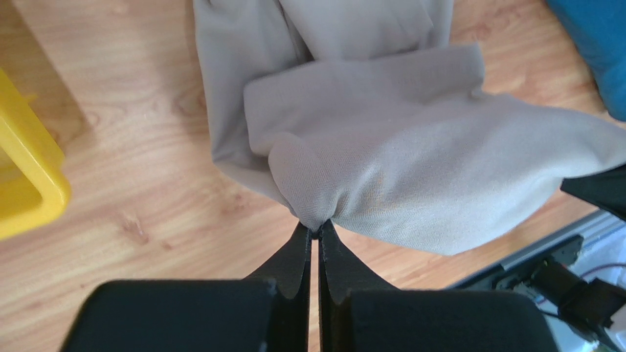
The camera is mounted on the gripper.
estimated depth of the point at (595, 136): 18 cm.
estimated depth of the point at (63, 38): 20 cm.
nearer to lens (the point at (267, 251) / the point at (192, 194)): The point at (192, 194).
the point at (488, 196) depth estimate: 16 cm.
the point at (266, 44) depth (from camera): 23 cm.
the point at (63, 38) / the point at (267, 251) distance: 24 cm.
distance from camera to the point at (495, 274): 52 cm.
